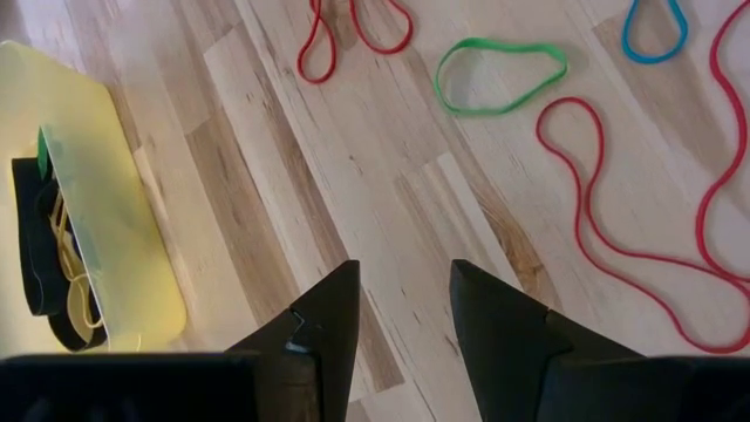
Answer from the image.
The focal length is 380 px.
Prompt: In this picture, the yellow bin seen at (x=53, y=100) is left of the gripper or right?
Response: left

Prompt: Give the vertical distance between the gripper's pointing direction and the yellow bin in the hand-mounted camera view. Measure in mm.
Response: 40 mm up

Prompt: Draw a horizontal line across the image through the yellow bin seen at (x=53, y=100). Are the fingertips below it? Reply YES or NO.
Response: YES

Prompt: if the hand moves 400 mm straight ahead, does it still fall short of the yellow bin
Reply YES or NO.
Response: NO

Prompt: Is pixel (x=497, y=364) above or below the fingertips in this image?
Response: below

